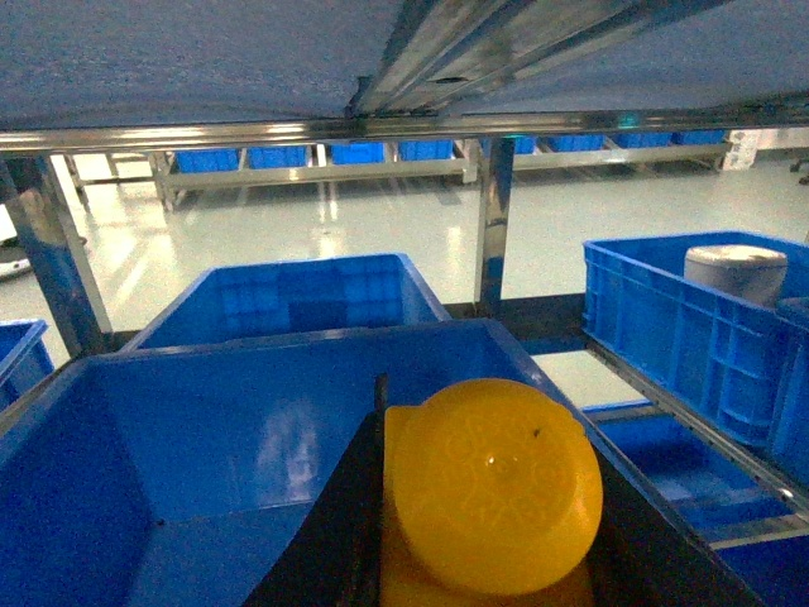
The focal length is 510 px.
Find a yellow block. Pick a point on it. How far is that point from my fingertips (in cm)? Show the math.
Where the fingertips would meet: pixel (459, 430), depth ≈ 10.0 cm
Yellow block: pixel (494, 486), depth ≈ 6.4 cm
Forward = object depth − fingertip depth = 6.4 − 10.0 = -3.6 cm
Right of the fingertips ≈ 0.1 cm
Down from the fingertips ≈ -0.1 cm
Distance = √(forward² + right² + down²) = √((-3.6)² + 0.1² + (-0.1)²) = 3.6 cm
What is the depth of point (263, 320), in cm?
86.0
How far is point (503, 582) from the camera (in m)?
0.061
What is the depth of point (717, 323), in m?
0.582
